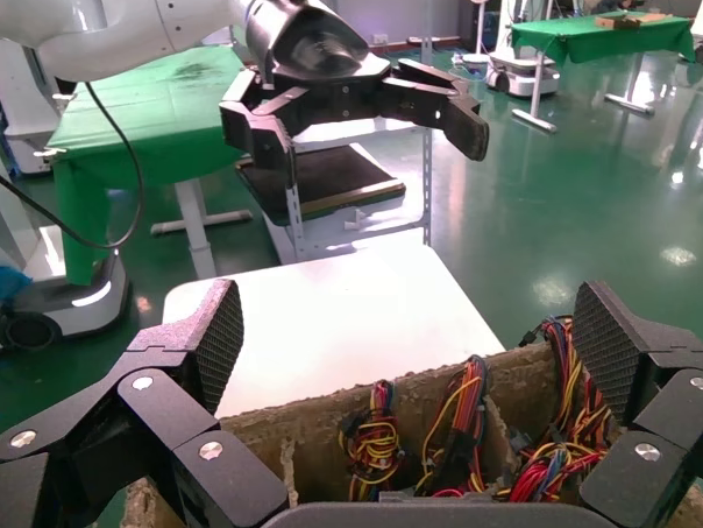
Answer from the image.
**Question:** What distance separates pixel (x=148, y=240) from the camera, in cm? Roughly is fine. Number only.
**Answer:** 261

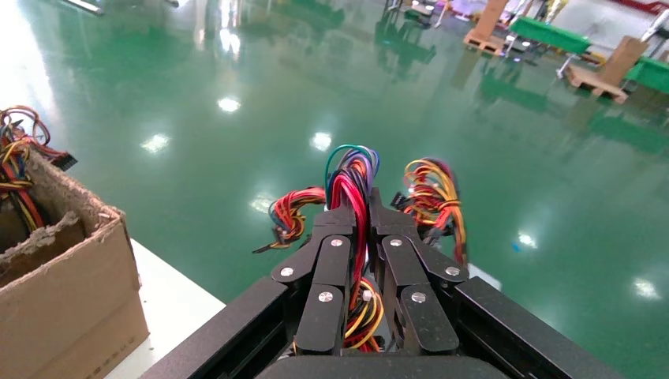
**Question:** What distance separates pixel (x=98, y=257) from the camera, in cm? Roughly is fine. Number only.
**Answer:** 38

